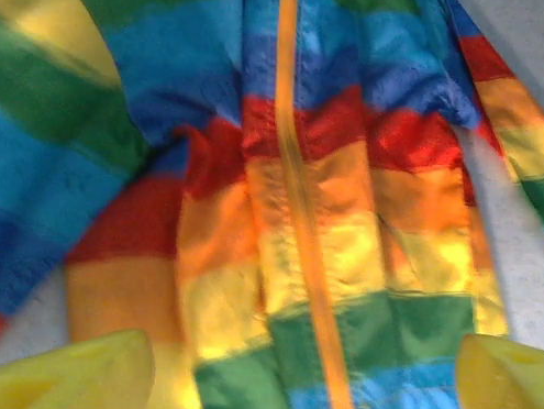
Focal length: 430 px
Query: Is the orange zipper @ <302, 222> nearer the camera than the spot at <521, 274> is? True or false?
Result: True.
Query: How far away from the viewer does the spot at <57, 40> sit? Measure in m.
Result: 0.302 meters.
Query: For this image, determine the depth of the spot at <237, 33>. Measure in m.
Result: 0.351 meters.
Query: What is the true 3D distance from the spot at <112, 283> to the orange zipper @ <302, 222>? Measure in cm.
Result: 13.5 centimeters.
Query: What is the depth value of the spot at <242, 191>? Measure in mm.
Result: 326 millimeters.
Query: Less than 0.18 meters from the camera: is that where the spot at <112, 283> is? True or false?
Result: False.
